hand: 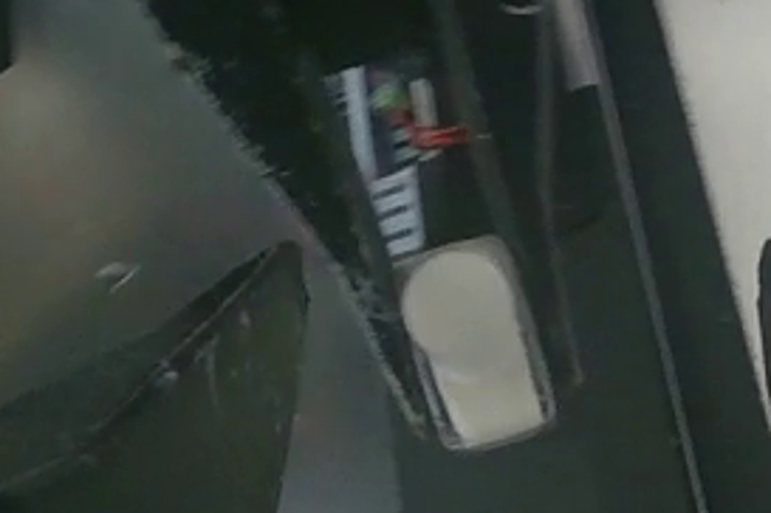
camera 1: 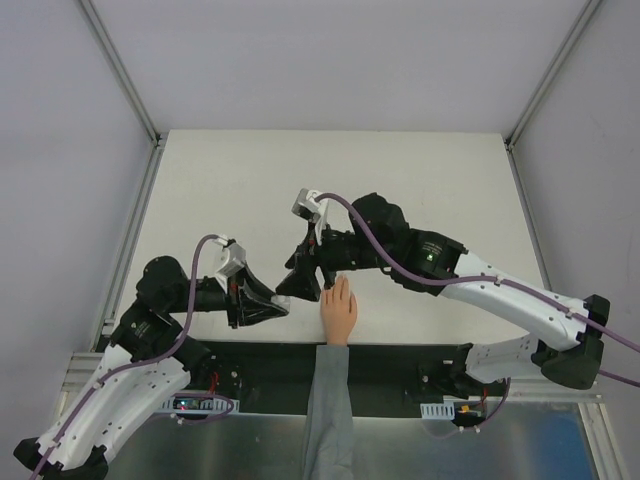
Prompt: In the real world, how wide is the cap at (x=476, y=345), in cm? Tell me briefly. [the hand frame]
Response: About 1.8 cm.

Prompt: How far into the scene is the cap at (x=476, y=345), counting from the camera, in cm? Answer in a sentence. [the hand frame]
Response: The cap at (x=476, y=345) sits about 18.1 cm away.

